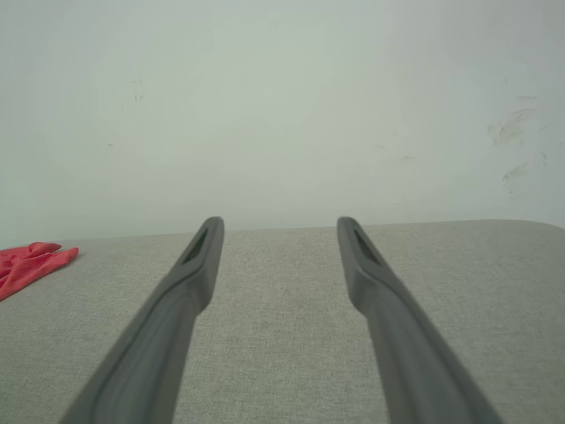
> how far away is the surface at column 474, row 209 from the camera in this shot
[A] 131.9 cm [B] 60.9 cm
B
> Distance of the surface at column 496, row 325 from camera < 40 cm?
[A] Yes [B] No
A
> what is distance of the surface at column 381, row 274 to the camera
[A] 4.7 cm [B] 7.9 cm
B
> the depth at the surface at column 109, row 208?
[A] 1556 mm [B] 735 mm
B
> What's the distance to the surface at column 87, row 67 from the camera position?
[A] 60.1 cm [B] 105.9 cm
A
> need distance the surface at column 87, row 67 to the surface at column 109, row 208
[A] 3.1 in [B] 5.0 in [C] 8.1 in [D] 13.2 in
D
